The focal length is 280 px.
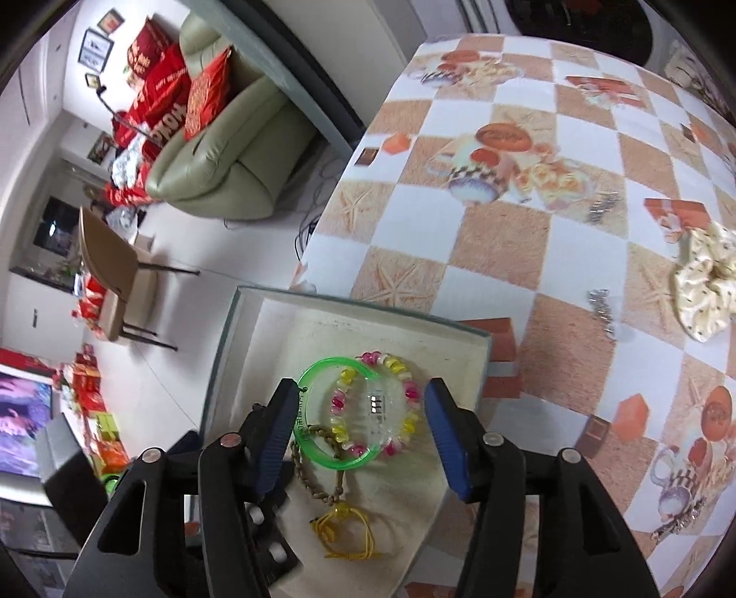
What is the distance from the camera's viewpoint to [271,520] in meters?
0.117

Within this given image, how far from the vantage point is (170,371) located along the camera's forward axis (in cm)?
133.7

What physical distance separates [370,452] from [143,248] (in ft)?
8.950

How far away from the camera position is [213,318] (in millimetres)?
1218

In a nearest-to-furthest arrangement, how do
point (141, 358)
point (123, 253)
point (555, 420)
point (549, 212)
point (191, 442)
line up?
point (555, 420) → point (549, 212) → point (191, 442) → point (123, 253) → point (141, 358)

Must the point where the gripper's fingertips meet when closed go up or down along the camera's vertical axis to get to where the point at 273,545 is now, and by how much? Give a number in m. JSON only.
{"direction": "down", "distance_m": 0.082}

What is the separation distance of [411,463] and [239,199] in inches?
37.85

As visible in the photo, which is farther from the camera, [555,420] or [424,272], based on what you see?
[424,272]

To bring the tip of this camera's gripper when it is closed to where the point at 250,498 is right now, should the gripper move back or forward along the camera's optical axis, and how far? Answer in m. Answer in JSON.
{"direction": "back", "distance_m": 0.066}

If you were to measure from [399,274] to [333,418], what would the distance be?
0.376 ft

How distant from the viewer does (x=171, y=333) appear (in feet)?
4.619

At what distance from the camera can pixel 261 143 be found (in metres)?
0.749

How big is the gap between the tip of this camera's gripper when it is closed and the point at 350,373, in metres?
0.068

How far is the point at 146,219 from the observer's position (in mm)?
2351

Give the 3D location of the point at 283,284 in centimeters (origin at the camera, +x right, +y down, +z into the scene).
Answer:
(-29.5, -11.2, 104.7)

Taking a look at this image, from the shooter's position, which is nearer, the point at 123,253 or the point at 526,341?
the point at 526,341

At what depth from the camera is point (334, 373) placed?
0.207 metres

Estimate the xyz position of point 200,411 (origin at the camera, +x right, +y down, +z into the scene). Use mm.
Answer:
(-759, 463, 1135)

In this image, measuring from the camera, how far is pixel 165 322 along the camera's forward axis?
1.479m

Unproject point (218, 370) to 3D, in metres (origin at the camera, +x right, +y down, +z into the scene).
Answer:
(-0.128, 0.051, 0.230)

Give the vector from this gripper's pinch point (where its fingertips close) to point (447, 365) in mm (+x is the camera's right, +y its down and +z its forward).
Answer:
(55, -4, 46)

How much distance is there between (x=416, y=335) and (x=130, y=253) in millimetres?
1526

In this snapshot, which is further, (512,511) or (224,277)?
(224,277)

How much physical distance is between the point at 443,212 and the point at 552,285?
0.326 feet

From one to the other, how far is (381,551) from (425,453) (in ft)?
0.288

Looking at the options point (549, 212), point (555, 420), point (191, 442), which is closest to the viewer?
point (555, 420)

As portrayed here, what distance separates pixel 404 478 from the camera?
0.164 metres
